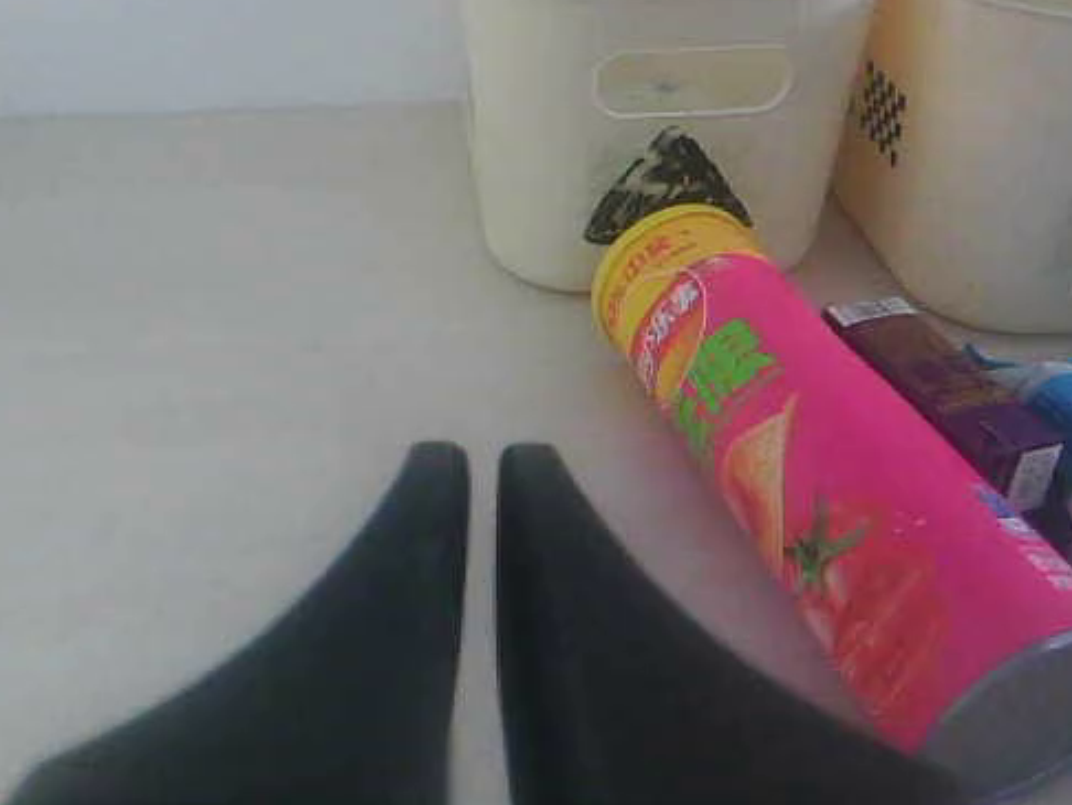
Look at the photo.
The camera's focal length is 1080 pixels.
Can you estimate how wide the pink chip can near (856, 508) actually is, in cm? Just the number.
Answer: 6.2
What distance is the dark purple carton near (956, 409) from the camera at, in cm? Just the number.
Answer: 33.1
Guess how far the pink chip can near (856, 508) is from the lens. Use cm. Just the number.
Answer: 30.3
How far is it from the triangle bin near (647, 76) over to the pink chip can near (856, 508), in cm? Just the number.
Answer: 22.7
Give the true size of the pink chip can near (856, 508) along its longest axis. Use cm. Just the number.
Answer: 22.1
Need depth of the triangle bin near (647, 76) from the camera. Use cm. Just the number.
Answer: 47.0
